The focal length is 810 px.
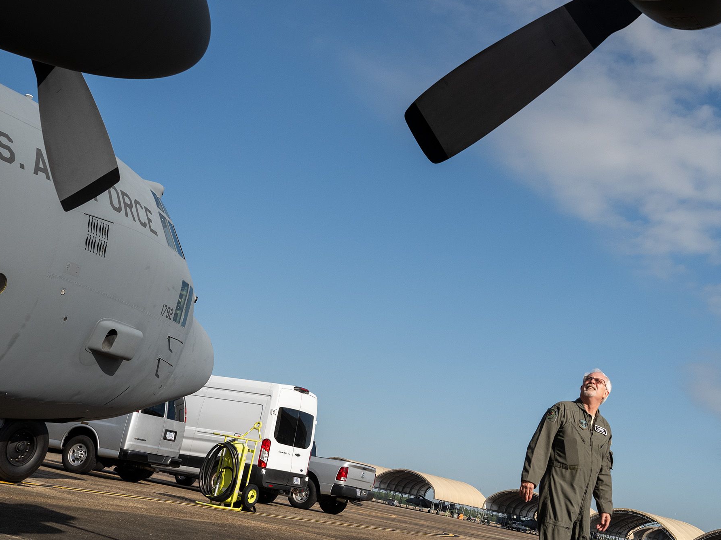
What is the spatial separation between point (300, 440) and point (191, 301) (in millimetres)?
8139

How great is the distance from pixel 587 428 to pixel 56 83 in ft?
14.7

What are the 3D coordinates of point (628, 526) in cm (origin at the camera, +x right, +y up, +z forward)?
(2096, -1998, 6377)

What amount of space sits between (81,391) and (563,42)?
8.01m

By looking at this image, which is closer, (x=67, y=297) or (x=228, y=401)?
(x=67, y=297)

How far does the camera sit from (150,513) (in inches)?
442

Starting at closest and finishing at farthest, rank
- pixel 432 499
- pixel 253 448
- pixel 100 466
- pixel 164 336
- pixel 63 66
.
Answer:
pixel 63 66 < pixel 164 336 < pixel 253 448 < pixel 100 466 < pixel 432 499

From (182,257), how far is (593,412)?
25.2ft

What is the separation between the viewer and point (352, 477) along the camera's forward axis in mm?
22474

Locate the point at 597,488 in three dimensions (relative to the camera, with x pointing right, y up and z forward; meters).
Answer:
(1.87, -1.71, 6.40)

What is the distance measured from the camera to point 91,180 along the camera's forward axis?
4.53 m

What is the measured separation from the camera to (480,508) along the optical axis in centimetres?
6839

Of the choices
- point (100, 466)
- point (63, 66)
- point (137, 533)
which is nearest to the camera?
point (63, 66)

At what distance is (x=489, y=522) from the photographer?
77.5 m

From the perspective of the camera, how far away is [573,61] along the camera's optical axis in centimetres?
494

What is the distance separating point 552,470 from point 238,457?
40.2 ft

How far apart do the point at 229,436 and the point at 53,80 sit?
635 inches

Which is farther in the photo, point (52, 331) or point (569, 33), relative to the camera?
point (52, 331)

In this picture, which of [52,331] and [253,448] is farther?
[253,448]

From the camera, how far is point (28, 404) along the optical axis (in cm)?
1012

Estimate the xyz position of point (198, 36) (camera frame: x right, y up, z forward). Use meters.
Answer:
(-0.50, 0.73, 2.49)

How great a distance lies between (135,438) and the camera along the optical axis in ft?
67.0

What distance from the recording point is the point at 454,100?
15.9ft
